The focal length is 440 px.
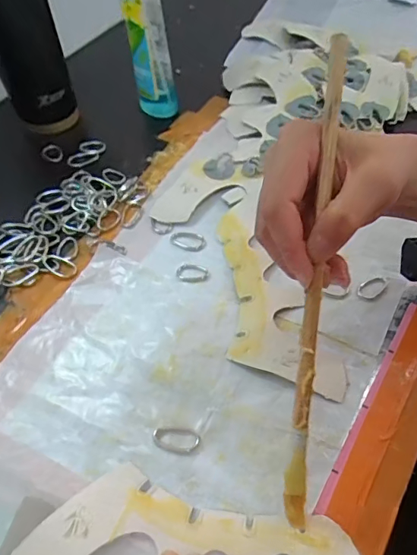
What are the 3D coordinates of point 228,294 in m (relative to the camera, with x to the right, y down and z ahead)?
(0.021, 0.023, 0.404)

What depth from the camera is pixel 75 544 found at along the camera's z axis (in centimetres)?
25.6

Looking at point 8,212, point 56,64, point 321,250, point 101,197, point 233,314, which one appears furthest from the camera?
point 8,212

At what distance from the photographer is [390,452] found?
288mm

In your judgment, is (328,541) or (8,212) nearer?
(328,541)

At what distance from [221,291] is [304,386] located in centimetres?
17.0

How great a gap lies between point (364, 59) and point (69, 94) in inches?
14.63

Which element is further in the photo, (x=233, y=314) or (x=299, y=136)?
(x=233, y=314)

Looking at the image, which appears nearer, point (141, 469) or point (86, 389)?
point (141, 469)

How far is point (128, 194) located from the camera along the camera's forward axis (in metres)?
0.51

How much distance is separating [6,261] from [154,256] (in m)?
0.14

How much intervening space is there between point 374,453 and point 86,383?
226mm

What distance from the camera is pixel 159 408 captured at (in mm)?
328

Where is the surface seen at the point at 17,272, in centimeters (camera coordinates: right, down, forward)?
(-16.9, 0.7, 44.2)

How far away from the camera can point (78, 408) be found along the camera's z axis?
33.5cm

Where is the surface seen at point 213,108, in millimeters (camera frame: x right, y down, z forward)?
(14, -191, 621)

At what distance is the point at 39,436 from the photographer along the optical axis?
32.2 centimetres

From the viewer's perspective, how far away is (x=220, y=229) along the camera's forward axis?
1.500 ft

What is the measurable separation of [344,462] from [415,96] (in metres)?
0.48

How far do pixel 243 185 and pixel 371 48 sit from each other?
332 millimetres

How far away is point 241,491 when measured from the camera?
28.0 cm

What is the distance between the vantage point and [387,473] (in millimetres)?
278

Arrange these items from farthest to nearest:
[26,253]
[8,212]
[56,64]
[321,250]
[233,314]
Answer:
[8,212] → [56,64] → [26,253] → [233,314] → [321,250]
